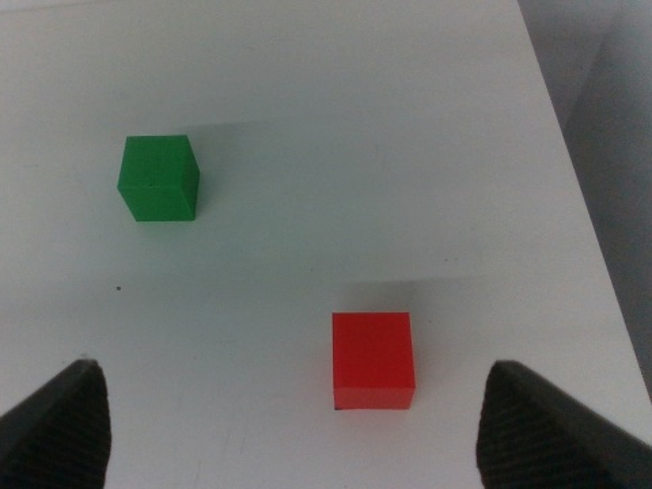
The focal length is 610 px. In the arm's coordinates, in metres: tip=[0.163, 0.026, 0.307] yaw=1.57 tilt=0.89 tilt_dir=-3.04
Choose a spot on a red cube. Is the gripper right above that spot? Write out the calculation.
Red cube: at (374, 359)
Spot straight below the gripper: below the image
Gap right in the image ≈ 0.032 m
Gap up in the image ≈ 0.096 m
Image right, in the arm's axes = (cos(yaw), sin(yaw)) = (cos(1.57), sin(1.57)) = (0.001, 1.000)
Image up, in the arm's axes = (-sin(yaw), cos(yaw)) = (-1.000, 0.001)
Move = gap right × image right + gap up × image up = 0.032 × (0.001, 1.000) + 0.096 × (-1.000, 0.001) = (-0.096, 0.032) m
New position = tip + move = (0.163, 0.026) + (-0.096, 0.032) = (0.067, 0.058) m
Length of the move = √((-0.096)² + 0.032²) = 0.101 m
Lined up (within 0.02 m)? 0.101 ≥ 0.02, so no
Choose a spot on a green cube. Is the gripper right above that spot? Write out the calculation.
Green cube: at (158, 178)
Spot straight below the gripper: below the image
Gap right in the image ≈ -0.115 m
Gap up in the image ≈ 0.240 m
Image right, in the arm's axes = (cos(yaw), sin(yaw)) = (cos(1.57), sin(1.57)) = (0.001, 1.000)
Image up, in the arm's axes = (-sin(yaw), cos(yaw)) = (-1.000, 0.001)
Move = gap right × image right + gap up × image up = -0.115 × (0.001, 1.000) + 0.240 × (-1.000, 0.001) = (-0.240, -0.115) m
New position = tip + move = (0.163, 0.026) + (-0.240, -0.115) = (-0.077, -0.089) m
Length of the move = √((-0.240)² + (-0.115)²) = 0.266 m
Lined up (within 0.02 m)? 0.266 ≥ 0.02, so no
